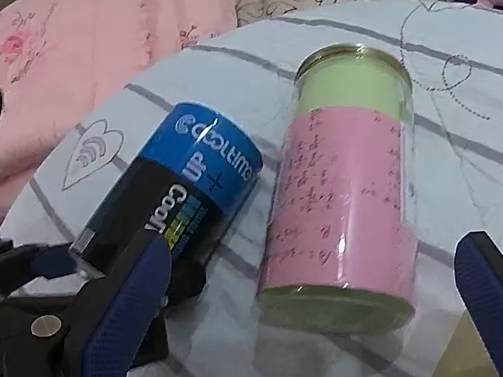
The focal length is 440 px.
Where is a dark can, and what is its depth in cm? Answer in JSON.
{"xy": [185, 186], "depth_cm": 20.6}
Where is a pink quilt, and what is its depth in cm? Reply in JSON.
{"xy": [71, 42], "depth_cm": 89.5}
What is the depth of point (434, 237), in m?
0.208
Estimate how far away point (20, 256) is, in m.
0.184
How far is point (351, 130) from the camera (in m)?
0.190
